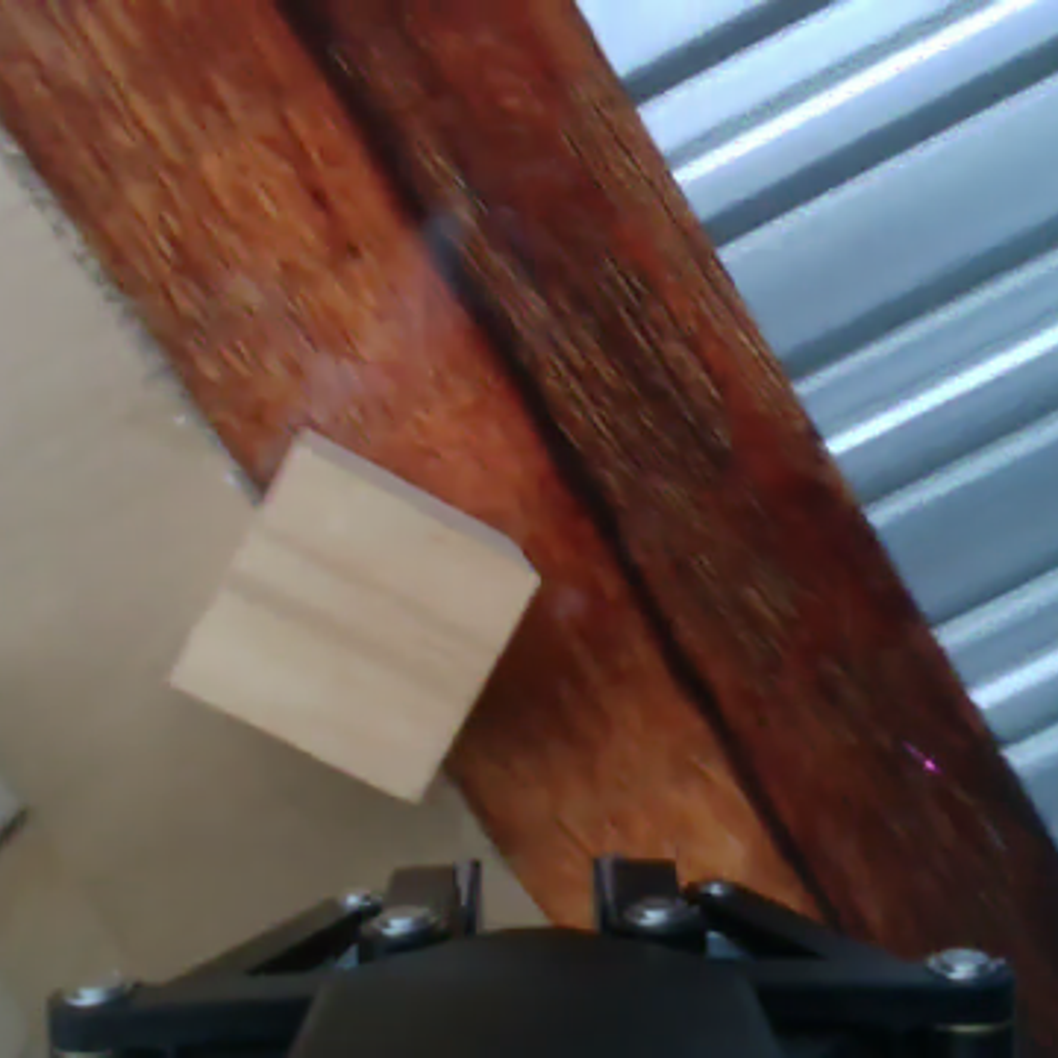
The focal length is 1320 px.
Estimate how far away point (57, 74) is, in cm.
33.3
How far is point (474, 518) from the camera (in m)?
0.342
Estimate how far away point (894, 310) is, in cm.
32.6
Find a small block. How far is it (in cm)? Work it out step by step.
Position in the image: (348, 642)
Edge pixels: (237, 555), (480, 686)
Apparent size = √((480 - 237)² + (686 - 555)²) = 276 px
Real size ≈ 5.9 cm
Depth = focal length · real size / apparent size = 1320 · 5.9 / 276 = 28.2 cm
